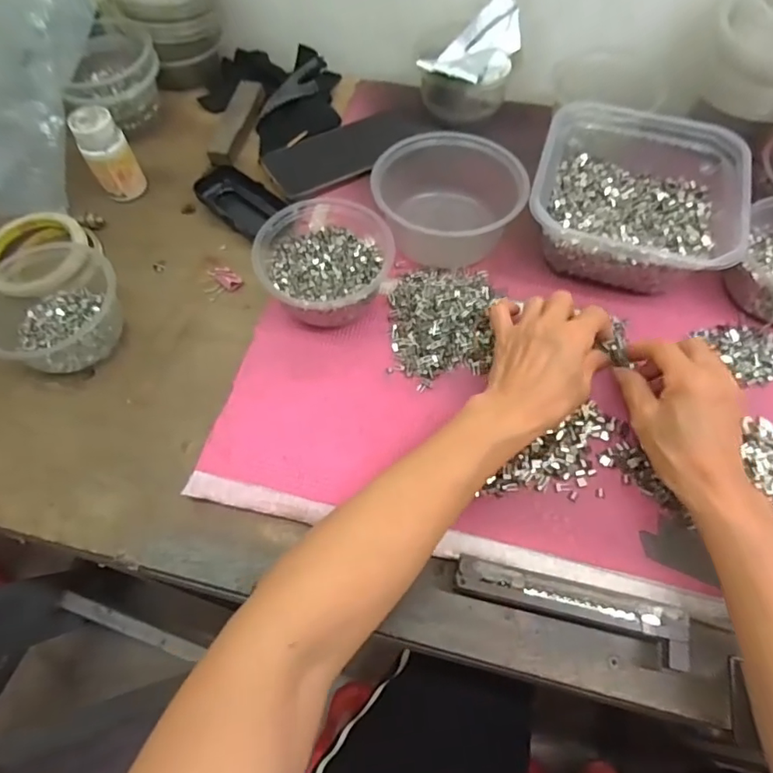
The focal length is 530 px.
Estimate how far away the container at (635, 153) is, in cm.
49.0
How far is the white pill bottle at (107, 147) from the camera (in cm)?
53.9
